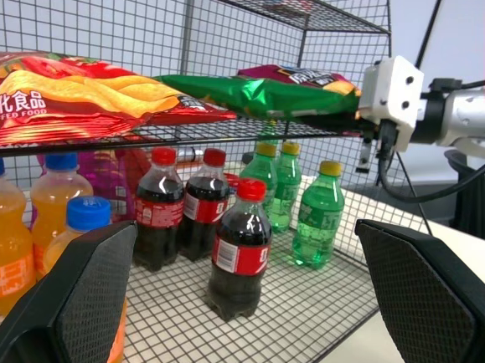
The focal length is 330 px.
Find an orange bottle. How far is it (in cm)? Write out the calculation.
Location: (61, 184)
Endpoints: (33, 254), (76, 157)
Apparent size = sqrt((76 - 33)^2 + (254 - 157)^2) = 106 px
Actual size ≈ 10.2 cm
Distance = focal length * actual size / apparent size = 330 * 10.2 / 106 = 31.8 cm
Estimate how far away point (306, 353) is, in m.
0.327
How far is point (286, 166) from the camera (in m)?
0.521
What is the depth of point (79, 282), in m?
0.066
